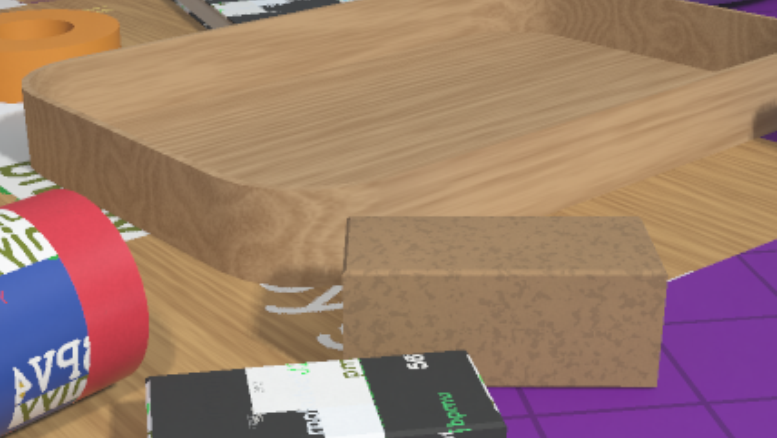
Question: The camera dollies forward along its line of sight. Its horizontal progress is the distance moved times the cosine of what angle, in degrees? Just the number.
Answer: 22

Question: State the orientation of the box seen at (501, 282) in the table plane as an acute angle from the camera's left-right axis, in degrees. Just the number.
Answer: 0

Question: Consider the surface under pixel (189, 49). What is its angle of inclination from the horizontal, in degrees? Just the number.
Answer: 90

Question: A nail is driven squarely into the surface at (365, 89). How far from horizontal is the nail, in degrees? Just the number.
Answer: 90

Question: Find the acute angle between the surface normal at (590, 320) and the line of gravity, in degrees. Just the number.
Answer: 90

